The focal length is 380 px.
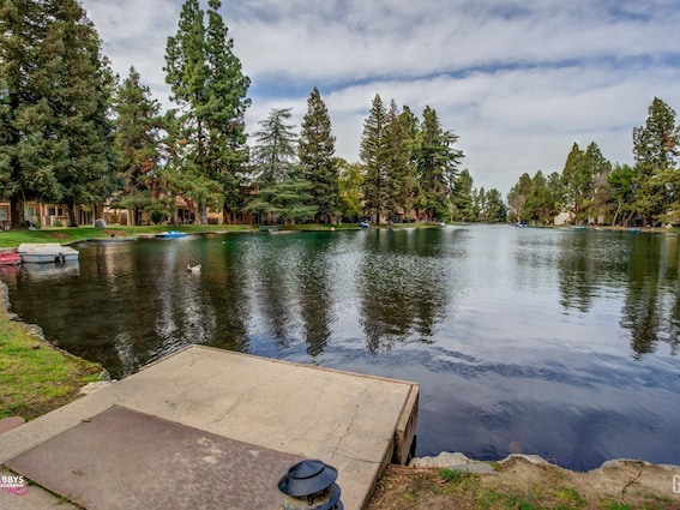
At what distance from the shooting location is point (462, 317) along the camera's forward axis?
40.1ft

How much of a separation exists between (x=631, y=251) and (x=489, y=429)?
3422cm

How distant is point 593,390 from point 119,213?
65306 mm

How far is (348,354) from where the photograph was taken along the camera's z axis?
8870 mm

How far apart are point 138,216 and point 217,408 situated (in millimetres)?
59874

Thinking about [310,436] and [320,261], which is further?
[320,261]

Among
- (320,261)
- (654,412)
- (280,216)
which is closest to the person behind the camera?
(654,412)

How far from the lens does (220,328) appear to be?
1042 cm

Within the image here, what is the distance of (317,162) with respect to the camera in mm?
63614

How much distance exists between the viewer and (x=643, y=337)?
10323mm

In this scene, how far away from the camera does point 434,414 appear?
6222 mm

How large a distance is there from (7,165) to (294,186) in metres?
35.1

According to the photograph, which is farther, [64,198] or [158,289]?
[64,198]

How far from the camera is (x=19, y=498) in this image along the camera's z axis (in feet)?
10.1

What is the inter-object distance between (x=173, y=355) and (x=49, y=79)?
3289 cm

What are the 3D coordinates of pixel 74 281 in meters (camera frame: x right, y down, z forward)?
(-11.38, 1.13, 16.26)

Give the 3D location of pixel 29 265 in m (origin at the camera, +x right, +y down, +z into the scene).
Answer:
(-16.91, 0.58, 20.58)

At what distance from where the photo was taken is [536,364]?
853 cm

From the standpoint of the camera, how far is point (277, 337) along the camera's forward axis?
32.4 ft

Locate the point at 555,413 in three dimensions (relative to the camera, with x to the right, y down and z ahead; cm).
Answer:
(360, 264, 642)

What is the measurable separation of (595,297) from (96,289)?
1958 cm

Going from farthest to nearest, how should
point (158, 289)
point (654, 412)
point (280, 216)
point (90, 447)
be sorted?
point (280, 216), point (158, 289), point (654, 412), point (90, 447)

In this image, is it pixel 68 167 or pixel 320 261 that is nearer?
pixel 320 261
